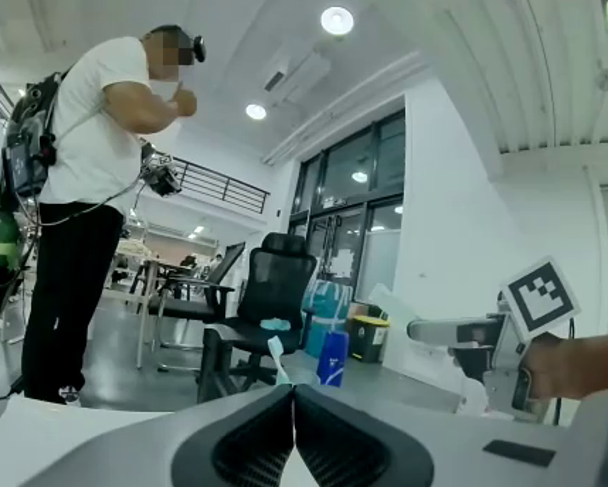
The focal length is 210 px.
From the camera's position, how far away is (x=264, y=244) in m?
1.602

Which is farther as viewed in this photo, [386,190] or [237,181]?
[237,181]

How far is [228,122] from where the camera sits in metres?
5.279

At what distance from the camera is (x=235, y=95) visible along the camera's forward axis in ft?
15.203

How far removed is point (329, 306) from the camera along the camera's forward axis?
2.238m

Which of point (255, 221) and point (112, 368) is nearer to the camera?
point (112, 368)

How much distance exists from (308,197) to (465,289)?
4084mm

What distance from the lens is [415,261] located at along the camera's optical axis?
8.148 ft

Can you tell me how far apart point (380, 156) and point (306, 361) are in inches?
149.54

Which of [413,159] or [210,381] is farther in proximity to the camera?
[413,159]

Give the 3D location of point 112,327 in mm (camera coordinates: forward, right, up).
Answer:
(1470, -1818, -736)

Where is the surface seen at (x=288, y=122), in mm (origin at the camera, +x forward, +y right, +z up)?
(5324, -364, 3165)

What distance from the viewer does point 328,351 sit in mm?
355

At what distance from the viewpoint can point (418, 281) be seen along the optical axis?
2.372 meters

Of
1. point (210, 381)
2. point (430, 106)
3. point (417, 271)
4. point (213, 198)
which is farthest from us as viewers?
point (213, 198)

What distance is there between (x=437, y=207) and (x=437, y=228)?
279mm

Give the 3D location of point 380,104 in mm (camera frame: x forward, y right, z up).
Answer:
(3675, 1431, 2637)

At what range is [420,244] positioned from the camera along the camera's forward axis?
2507 mm

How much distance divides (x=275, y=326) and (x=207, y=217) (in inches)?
190.66

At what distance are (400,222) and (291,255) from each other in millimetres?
2377

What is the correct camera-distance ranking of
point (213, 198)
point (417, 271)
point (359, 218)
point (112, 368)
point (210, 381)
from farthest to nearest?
point (213, 198) > point (359, 218) > point (417, 271) > point (112, 368) > point (210, 381)

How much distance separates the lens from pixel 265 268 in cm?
153.0

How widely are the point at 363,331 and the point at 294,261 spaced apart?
1.376 metres
